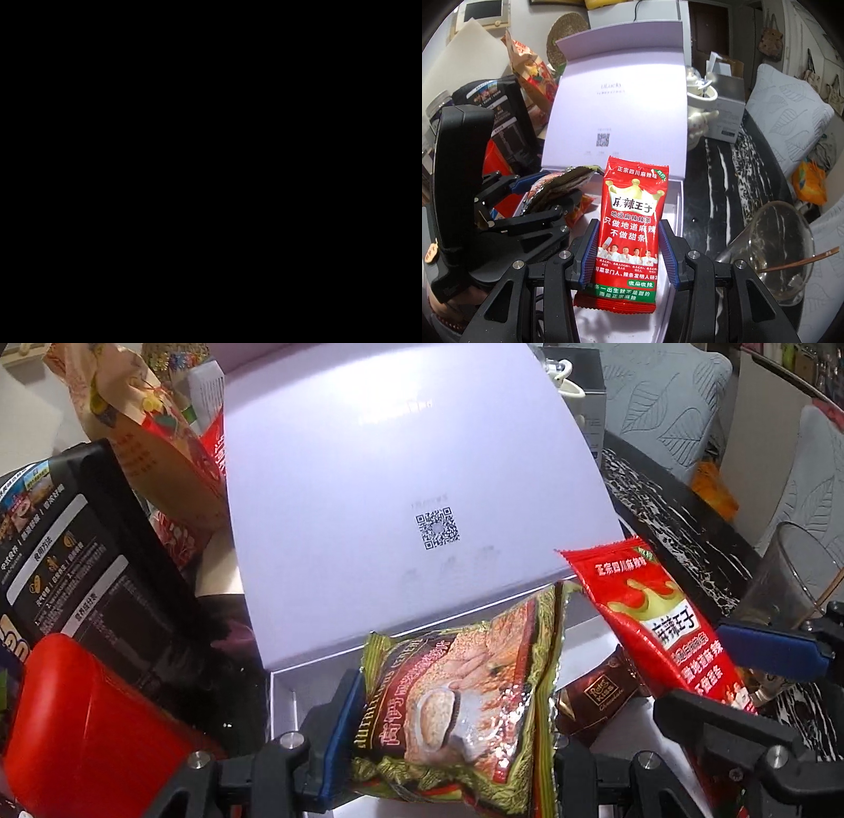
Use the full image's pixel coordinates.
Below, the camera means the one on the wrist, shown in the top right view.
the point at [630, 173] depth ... 14 cm.
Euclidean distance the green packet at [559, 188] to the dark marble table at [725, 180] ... 27 cm.
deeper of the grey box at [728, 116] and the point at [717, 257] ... The grey box at [728, 116].
